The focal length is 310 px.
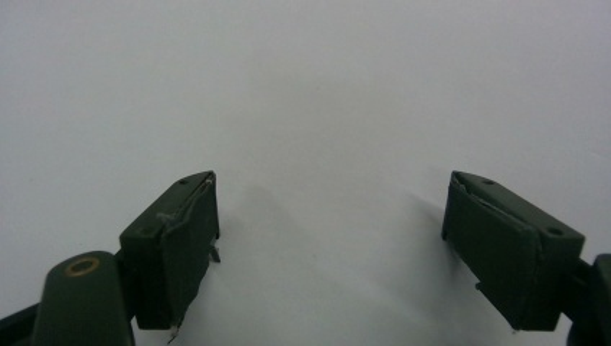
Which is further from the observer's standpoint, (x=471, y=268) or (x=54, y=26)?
(x=54, y=26)

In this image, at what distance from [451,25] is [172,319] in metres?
0.177

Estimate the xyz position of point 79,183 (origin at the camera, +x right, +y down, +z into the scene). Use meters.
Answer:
(-0.085, 0.004, 0.118)

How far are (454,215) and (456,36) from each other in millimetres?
111

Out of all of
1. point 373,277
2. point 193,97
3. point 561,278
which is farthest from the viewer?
point 193,97

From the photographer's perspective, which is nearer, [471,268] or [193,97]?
[471,268]

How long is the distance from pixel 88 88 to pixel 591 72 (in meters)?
0.234

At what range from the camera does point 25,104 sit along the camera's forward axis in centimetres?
13.5

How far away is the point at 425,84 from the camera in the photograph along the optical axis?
0.141 metres

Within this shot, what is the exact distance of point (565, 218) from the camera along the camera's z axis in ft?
0.367

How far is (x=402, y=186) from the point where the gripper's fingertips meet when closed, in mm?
28

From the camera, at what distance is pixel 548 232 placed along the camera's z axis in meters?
0.061

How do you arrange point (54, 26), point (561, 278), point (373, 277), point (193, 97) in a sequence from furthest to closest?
point (54, 26) → point (193, 97) → point (373, 277) → point (561, 278)

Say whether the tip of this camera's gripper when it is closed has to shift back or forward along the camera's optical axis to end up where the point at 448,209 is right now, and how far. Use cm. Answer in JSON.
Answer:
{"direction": "back", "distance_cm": 2.2}

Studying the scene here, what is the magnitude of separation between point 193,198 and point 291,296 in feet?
0.151

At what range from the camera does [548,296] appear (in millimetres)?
62

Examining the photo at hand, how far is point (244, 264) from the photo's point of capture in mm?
104

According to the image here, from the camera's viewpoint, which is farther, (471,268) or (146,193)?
(146,193)

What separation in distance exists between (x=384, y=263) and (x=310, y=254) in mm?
25

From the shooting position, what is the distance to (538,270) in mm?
61

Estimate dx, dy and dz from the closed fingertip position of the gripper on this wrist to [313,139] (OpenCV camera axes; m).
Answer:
(-0.005, -0.020, 0.016)

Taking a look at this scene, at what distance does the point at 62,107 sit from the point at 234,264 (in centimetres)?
10.5

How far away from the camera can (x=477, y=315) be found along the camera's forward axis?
3.84 inches

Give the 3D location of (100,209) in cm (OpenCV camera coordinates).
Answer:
(-7.4, 1.3, 11.3)

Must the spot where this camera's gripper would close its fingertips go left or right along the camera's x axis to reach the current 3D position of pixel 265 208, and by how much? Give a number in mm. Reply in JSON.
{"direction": "left", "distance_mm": 23}

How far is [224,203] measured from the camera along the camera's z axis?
0.115 meters

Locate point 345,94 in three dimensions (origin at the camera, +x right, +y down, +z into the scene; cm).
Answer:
(1.8, -3.5, 13.9)
